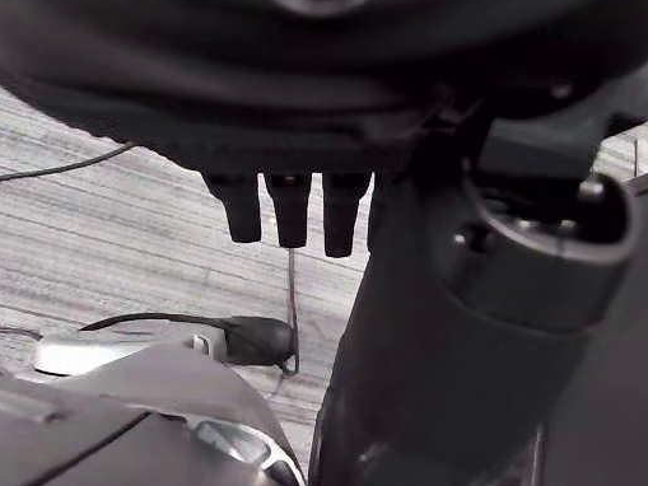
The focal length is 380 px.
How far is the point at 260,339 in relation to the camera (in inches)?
23.09

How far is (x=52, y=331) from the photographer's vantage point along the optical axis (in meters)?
0.533

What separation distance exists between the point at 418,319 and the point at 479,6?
4.2 centimetres

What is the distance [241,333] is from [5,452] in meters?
0.528

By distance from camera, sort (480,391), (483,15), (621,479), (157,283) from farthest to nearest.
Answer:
(157,283) → (621,479) → (480,391) → (483,15)

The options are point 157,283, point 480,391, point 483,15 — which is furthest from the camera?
point 157,283

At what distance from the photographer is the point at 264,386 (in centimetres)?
57.8

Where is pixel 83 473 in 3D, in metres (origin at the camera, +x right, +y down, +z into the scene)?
(-0.045, 0.043, 0.069)

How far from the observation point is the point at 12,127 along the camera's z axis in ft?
1.923

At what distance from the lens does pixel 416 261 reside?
6.1cm

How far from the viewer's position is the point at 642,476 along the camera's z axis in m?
0.282

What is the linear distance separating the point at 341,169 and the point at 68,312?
607 mm

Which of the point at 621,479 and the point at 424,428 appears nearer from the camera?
the point at 424,428

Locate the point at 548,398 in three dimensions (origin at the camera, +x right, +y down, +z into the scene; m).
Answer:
(0.037, 0.026, 0.062)

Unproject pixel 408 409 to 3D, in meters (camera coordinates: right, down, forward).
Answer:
(0.015, 0.031, 0.069)

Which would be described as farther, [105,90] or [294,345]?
[294,345]

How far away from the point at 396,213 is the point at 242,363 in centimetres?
56.0

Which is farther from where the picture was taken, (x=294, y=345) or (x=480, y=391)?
(x=294, y=345)

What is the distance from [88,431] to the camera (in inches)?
3.32

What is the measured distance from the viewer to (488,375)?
6.0 centimetres

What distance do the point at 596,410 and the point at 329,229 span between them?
1.144ft

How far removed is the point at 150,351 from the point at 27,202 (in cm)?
47.1

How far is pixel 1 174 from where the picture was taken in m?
0.569
